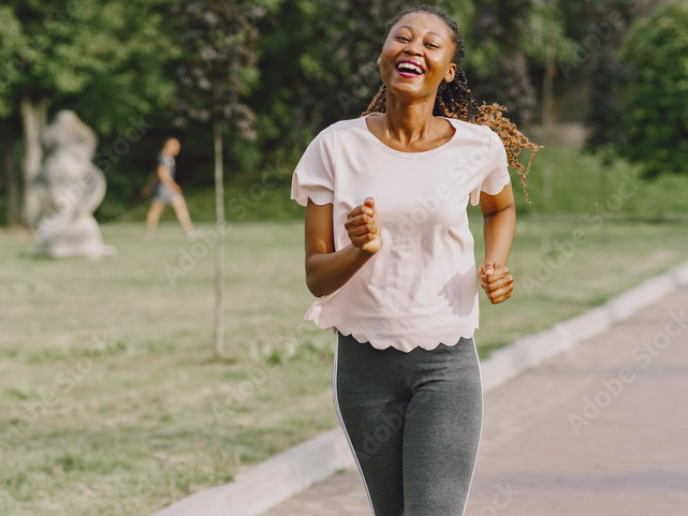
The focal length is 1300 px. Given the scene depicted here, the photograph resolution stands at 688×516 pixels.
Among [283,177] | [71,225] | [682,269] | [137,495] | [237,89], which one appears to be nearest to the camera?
[137,495]

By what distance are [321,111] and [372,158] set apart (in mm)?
11051

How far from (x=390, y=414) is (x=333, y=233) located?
50 centimetres

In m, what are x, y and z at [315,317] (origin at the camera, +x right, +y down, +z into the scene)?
(-0.08, 0.16, 3.49)

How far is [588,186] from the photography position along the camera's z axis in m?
39.0

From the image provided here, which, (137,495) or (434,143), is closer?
(434,143)

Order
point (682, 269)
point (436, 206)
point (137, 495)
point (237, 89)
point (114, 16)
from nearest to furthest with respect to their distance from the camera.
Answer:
point (436, 206)
point (137, 495)
point (237, 89)
point (682, 269)
point (114, 16)

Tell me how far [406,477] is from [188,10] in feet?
25.9

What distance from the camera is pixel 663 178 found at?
40.1m

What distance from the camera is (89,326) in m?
13.4

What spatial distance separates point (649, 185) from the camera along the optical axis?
39.2 m

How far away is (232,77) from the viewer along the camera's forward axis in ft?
35.8

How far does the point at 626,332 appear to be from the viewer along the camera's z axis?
13.3 m

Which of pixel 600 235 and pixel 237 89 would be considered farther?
pixel 600 235

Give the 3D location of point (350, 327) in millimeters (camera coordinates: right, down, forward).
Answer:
(17, 183, 3418)

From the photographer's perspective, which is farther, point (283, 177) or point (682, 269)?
point (283, 177)

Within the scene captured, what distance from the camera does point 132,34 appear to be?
32.2 meters

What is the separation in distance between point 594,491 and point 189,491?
6.82ft

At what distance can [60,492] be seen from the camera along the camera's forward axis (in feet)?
20.5

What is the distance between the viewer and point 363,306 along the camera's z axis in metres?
3.39

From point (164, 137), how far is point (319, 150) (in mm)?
44025

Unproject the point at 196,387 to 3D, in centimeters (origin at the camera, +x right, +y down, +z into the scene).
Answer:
(-109, 96, 960)

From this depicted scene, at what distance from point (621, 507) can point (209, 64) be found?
5.82 meters
